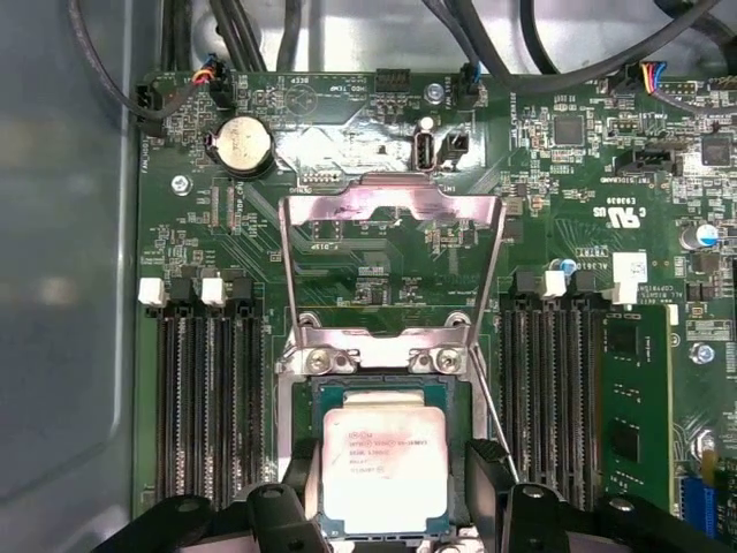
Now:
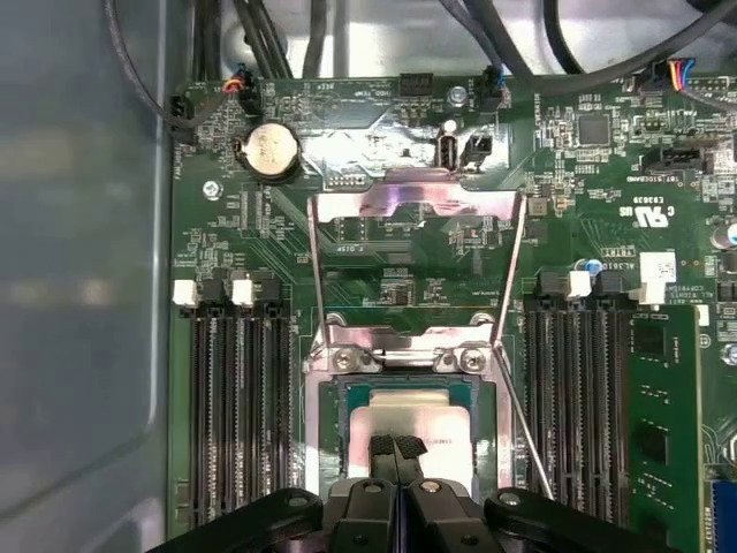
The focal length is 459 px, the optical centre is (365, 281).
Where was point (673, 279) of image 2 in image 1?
[644, 279]
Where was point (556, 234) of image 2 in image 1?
[532, 234]
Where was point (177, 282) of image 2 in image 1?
[144, 281]
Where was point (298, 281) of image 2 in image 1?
[271, 280]
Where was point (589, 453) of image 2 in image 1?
[563, 452]
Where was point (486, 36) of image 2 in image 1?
[464, 33]
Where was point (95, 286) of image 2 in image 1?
[55, 285]
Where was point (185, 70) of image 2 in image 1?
[153, 59]
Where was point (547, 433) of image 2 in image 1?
[522, 433]
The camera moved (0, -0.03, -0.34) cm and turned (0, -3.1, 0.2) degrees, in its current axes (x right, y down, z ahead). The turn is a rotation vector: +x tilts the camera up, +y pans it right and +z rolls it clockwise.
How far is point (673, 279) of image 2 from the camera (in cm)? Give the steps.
In image 1: (644, 279)
Lens distortion: small
Without the rotation = (644, 279) rotated by (0, 3.1, -0.2) degrees = (679, 278)
Parallax in x = 679 − 673 = 6 px, too small to triangulate
Depth by eye ≈ 17.0 cm
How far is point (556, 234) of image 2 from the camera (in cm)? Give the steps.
In image 1: (532, 234)
Lens distortion: small
Without the rotation = (532, 234) rotated by (0, 3.1, -0.2) degrees = (561, 232)
Parallax in x = 561 − 556 = 5 px, too small to triangulate
Depth by eye ≈ 17.2 cm
